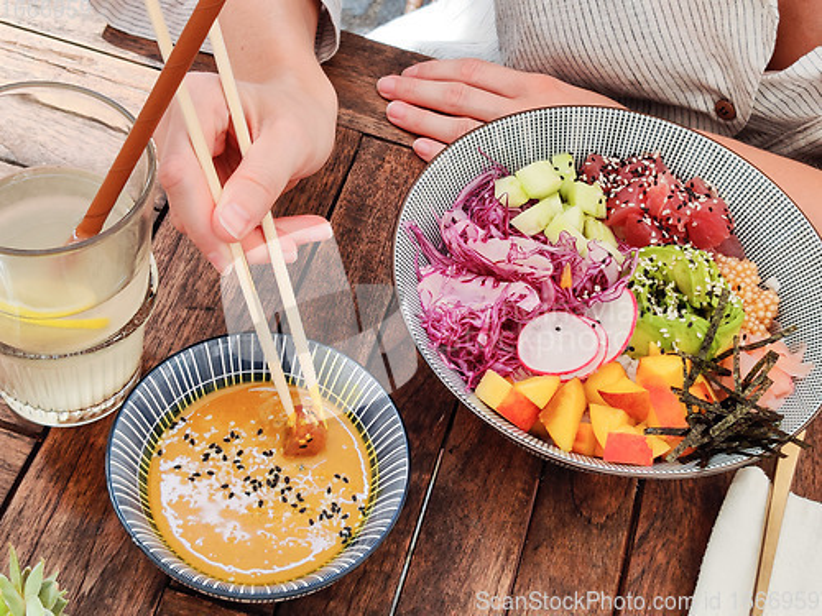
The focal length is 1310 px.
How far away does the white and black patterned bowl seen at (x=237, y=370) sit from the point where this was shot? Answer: 56 centimeters
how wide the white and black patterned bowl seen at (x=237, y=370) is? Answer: 12 centimeters
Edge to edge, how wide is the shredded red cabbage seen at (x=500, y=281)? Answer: 10 centimeters
